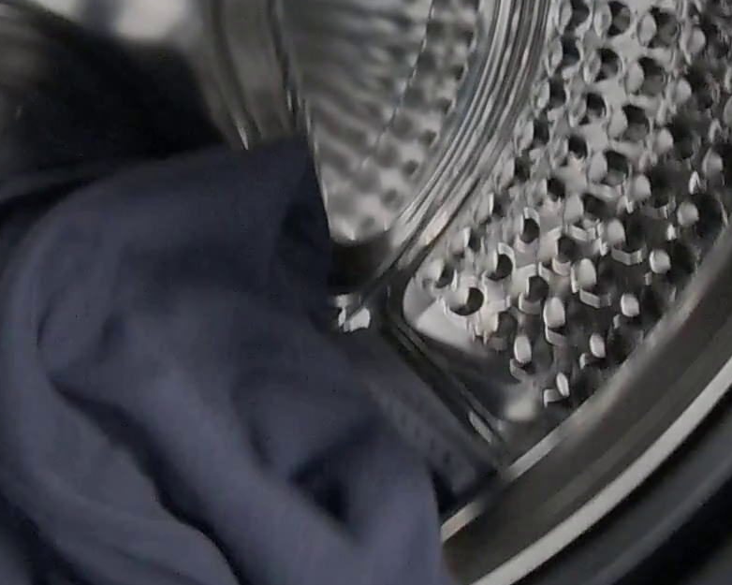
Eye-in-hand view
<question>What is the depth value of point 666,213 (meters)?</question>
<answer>0.242 m</answer>
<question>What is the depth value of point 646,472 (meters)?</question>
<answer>0.114 m</answer>
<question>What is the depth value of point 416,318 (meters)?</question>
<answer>0.319 m</answer>
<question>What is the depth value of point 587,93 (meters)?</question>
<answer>0.276 m</answer>
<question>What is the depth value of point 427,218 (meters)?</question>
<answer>0.331 m</answer>
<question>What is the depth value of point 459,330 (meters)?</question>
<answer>0.305 m</answer>
